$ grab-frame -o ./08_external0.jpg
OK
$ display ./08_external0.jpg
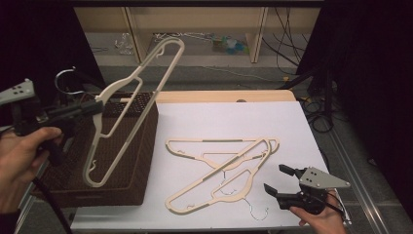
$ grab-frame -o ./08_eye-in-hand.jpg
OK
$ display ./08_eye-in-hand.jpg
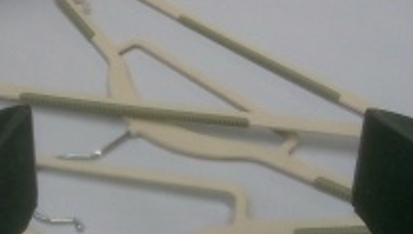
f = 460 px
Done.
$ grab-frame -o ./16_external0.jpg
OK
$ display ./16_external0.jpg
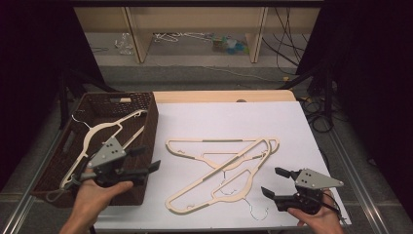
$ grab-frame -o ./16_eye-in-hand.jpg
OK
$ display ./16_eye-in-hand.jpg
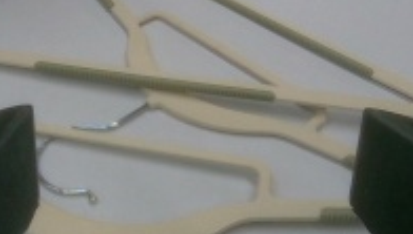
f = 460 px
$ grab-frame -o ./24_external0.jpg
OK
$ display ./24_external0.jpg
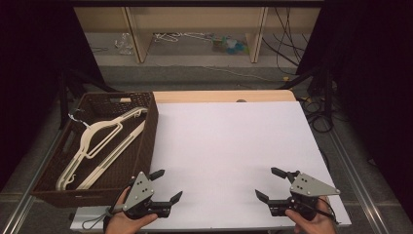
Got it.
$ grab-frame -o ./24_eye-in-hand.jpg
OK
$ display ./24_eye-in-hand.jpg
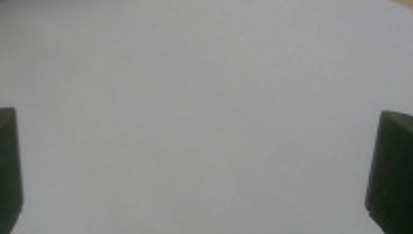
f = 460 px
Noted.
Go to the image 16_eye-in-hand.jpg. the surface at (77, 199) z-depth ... 0.222 m
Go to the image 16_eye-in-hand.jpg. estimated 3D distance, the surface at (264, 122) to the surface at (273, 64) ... 0.059 m
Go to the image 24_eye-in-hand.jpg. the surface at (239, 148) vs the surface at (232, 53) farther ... The surface at (232, 53)
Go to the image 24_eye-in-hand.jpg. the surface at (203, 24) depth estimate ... 0.404 m
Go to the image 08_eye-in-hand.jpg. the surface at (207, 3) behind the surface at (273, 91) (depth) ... 0.090 m
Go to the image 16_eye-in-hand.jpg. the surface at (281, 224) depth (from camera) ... 0.222 m
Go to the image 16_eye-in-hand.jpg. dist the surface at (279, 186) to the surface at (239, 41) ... 0.128 m
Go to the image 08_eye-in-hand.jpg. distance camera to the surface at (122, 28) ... 0.377 m
